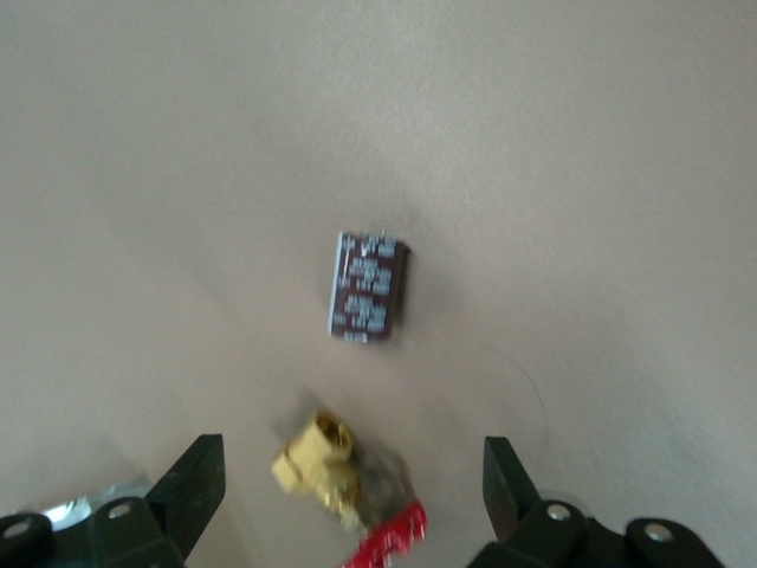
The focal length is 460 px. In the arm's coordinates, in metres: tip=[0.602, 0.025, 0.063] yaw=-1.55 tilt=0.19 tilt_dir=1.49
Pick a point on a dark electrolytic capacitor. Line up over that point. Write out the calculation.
Dark electrolytic capacitor: pixel (369, 259)
Spot straight below the gripper: (386, 404)
Offset right in the image ≈ -0.001 m
Offset up in the image ≈ 0.072 m
Image right, in the arm's axes = (cos(yaw), sin(yaw)) = (cos(-1.55), sin(-1.55)) = (0.021, -1.000)
Image up, in the arm's axes = (-sin(yaw), cos(yaw)) = (1.000, 0.021)
Move = offset right × image right + offset up × image up = -0.001 × (0.021, -1.000) + 0.072 × (1.000, 0.021) = (0.072, 0.003) m
New position = tip + move = (0.602, 0.025) + (0.072, 0.003) = (0.674, 0.028) m
Distance to move = √(0.072² + 0.003²) = 0.072 m
Lined up to begin with (within 0.02 m)? 0.072 ≥ 0.02, so no
